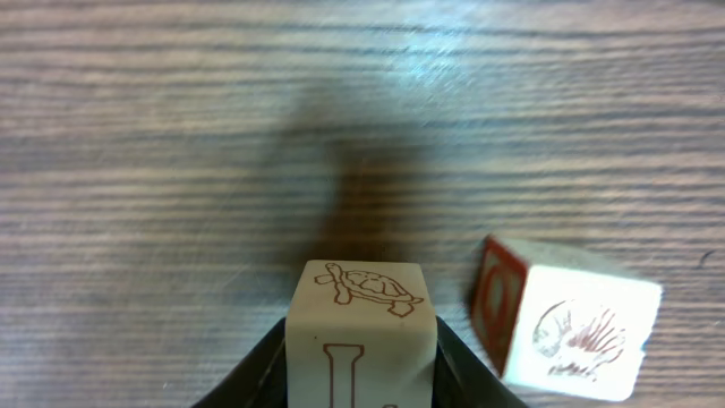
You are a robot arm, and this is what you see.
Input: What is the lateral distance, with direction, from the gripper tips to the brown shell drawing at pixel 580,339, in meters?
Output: For the brown shell drawing at pixel 580,339: 0.050m to the right.
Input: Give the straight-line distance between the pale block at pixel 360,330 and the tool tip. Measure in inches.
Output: I'd put it at 0.9in.
